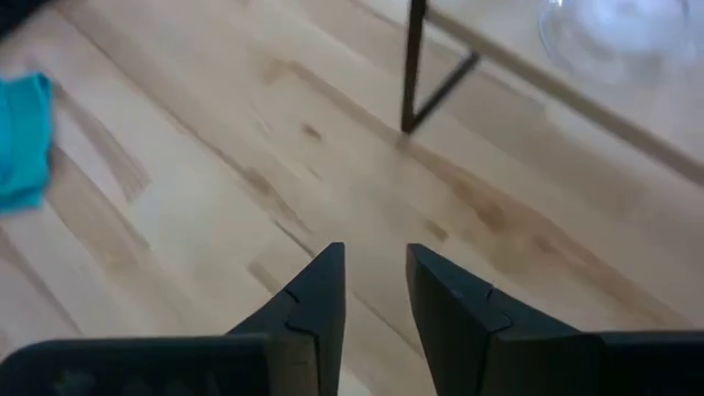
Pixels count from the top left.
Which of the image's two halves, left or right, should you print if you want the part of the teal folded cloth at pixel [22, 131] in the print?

Left.

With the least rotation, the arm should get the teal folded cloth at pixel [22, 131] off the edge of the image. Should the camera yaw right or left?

Right.

